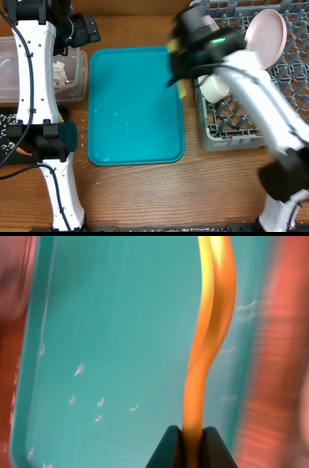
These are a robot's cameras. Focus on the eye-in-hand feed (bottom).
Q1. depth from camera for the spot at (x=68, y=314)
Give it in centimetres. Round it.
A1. 37 cm, roughly.

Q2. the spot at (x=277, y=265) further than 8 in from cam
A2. yes

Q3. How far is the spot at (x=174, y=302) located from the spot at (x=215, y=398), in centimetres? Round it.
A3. ~12 cm

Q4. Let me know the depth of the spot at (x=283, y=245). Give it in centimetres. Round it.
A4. The spot at (x=283, y=245) sits about 26 cm away.

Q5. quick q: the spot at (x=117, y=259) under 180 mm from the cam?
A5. no

